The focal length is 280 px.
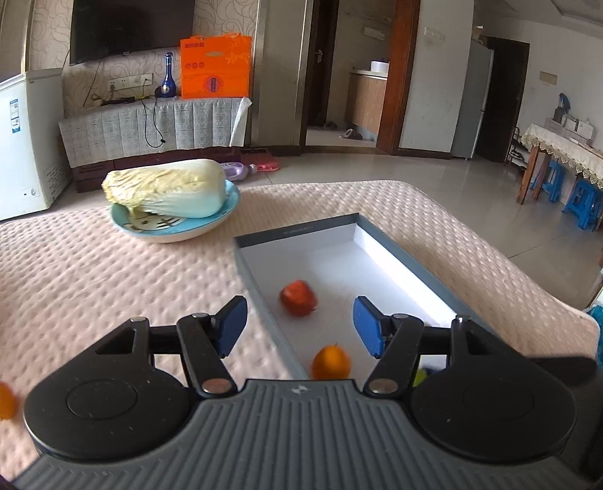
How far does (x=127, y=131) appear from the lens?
133.9 centimetres

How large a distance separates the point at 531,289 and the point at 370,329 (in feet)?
1.26

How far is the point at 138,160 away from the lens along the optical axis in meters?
1.46

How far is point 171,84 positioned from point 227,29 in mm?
561

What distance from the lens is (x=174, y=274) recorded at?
30.3 cm

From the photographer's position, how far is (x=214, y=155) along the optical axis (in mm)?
1631

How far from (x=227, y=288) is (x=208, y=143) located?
149.6cm

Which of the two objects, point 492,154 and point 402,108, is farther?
point 492,154

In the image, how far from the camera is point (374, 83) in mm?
2713

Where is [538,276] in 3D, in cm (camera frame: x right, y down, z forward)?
(142.3, 23.8, 122.4)

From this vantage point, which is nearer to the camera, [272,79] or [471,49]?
[272,79]

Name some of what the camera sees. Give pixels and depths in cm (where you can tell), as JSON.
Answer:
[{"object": "blue plate", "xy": [173, 230]}, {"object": "orange", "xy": [331, 363], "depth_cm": 19.5}, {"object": "cabbage", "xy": [169, 188], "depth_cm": 35.1}, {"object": "red fruit", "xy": [297, 298], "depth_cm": 25.2}]

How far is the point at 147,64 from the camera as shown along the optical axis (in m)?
1.45

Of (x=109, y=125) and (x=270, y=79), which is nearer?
(x=109, y=125)

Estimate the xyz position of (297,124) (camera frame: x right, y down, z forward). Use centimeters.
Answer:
(-2.2, -87.1, 208.4)

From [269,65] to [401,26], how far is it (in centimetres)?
133.1

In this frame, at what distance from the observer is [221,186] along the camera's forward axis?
1.272 ft

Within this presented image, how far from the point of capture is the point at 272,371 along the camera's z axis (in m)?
0.22
